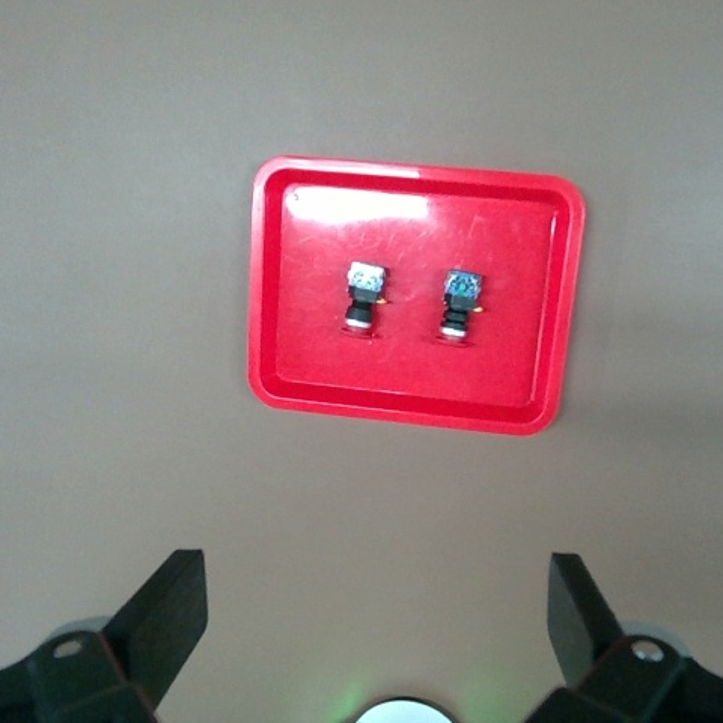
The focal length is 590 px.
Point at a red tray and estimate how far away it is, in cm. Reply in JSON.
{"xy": [420, 222], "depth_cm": 60.7}
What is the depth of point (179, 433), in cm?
68.3
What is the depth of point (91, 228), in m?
0.640
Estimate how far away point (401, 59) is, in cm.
57.5
